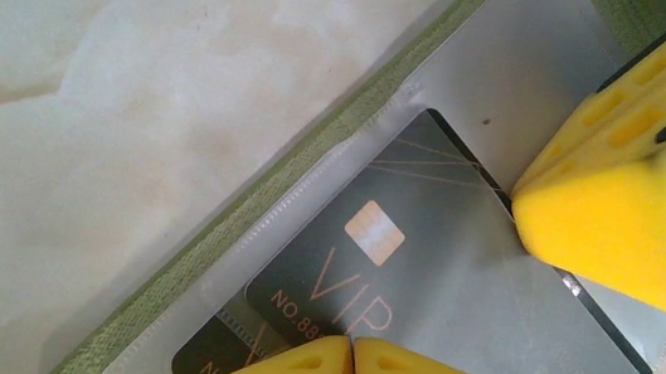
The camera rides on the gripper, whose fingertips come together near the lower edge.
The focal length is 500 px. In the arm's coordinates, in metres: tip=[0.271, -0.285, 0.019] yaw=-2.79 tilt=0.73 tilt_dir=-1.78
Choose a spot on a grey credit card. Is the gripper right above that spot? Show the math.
Grey credit card: at (412, 260)
Where the gripper would land: (332, 355)
Gap right in the picture ≈ 0.015 m
Gap up in the picture ≈ 0.019 m
Picture right, in the arm's axes = (cos(yaw), sin(yaw)) = (cos(-2.79), sin(-2.79)) = (-0.939, -0.344)
Picture up, in the arm's axes = (-sin(yaw), cos(yaw)) = (0.344, -0.939)
Move = gap right × picture right + gap up × picture up = 0.015 × (-0.939, -0.344) + 0.019 × (0.344, -0.939) = (-0.008, -0.023) m
Goal = tip + move = (0.271, -0.285) + (-0.008, -0.023) = (0.263, -0.308) m
Length of the move = √((-0.008)² + (-0.023)²) = 0.024 m
Lined up (within 0.02 m)? 0.024 ≥ 0.02, so no
